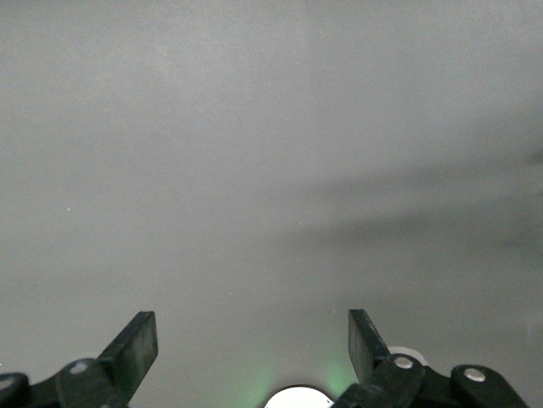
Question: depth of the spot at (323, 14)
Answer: About 18.3in

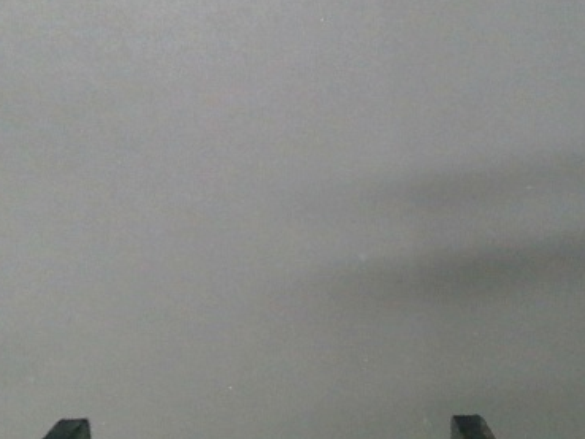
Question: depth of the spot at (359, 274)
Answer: About 22.0in

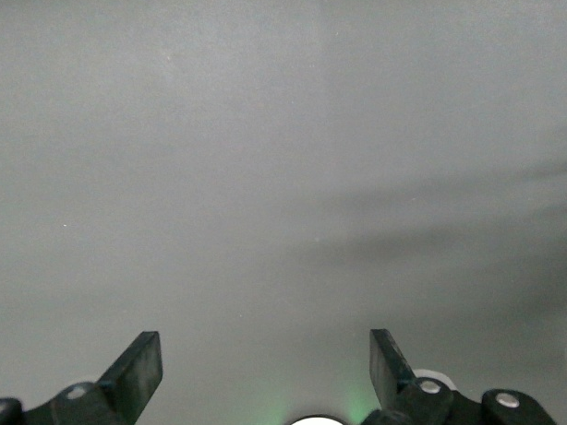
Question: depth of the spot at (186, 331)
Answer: About 23.8in

